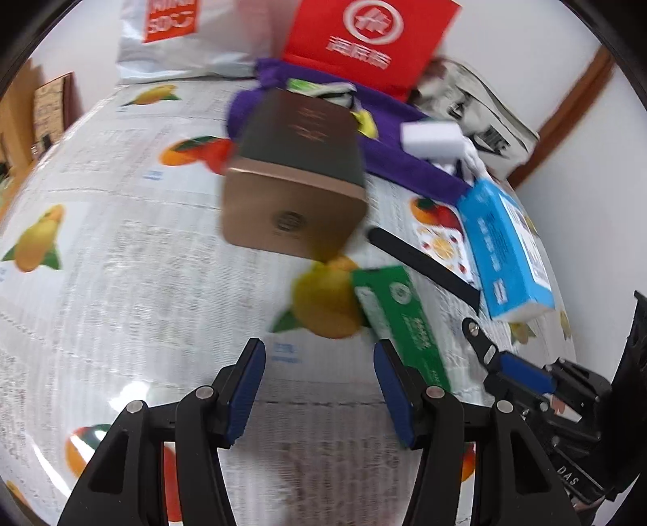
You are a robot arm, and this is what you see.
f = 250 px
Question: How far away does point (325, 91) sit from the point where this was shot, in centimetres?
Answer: 23.1

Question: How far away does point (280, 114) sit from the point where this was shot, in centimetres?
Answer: 13.5

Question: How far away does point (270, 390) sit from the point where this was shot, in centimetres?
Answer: 12.3

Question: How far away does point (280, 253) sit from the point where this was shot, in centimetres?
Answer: 16.3

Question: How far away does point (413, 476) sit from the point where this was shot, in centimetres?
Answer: 12.0

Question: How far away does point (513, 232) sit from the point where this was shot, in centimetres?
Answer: 19.5

